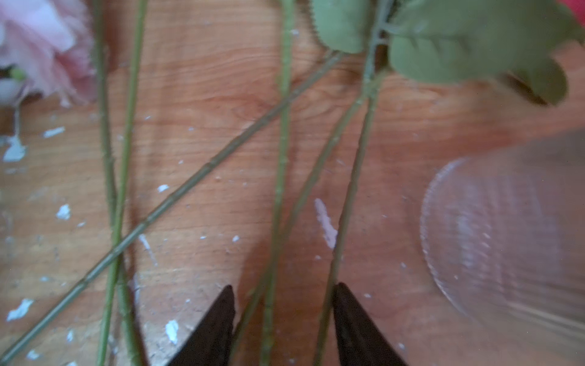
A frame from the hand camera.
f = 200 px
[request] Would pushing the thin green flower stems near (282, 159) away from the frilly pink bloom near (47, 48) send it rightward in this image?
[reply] Yes
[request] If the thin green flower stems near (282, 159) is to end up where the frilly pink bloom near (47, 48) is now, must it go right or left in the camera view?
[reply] Left
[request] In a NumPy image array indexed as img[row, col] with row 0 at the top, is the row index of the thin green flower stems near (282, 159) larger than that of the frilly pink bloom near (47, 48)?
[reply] Yes
